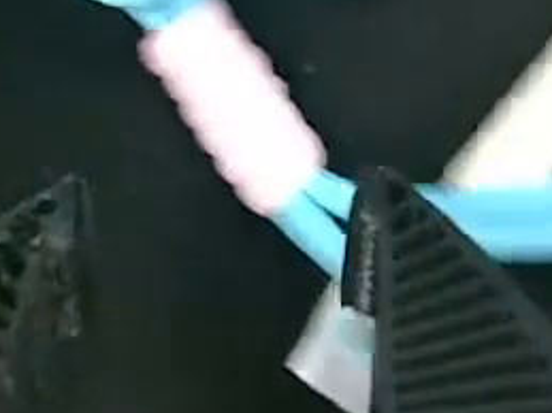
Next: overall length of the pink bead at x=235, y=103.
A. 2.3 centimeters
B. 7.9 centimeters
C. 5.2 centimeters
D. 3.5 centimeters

D

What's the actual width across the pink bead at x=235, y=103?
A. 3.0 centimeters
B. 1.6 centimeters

B

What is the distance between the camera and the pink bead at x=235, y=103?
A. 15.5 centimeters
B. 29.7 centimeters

A

